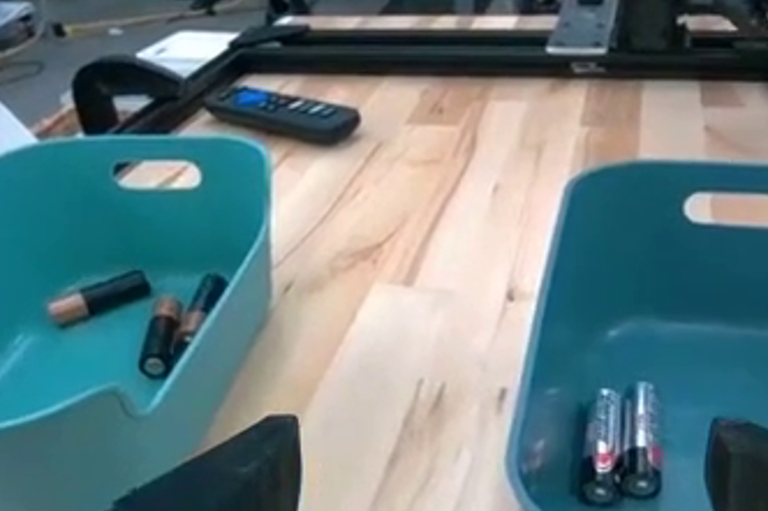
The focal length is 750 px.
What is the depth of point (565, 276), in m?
0.287
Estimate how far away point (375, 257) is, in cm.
42.1
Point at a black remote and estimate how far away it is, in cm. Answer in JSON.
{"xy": [301, 119], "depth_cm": 55.4}
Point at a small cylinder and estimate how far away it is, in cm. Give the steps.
Position in the image: (116, 292)
Opposite edges: (52, 316), (147, 279)
Size in the image = √((147 - 52)² + (316 - 279)²) = 102 px
True size ≈ 4.8 cm
Distance from the camera = focal length · true size / size in the image = 750 · 4.8 / 102 = 35.3 cm
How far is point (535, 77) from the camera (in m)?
0.637
